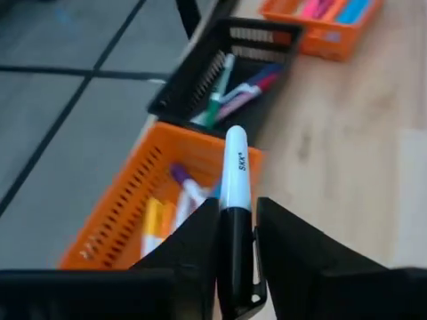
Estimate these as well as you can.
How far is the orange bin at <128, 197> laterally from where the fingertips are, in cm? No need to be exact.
9 cm left to line up with the orange bin at <128, 197>.
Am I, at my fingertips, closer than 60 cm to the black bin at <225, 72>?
yes
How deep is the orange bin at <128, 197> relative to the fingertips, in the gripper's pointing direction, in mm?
140 mm ahead.
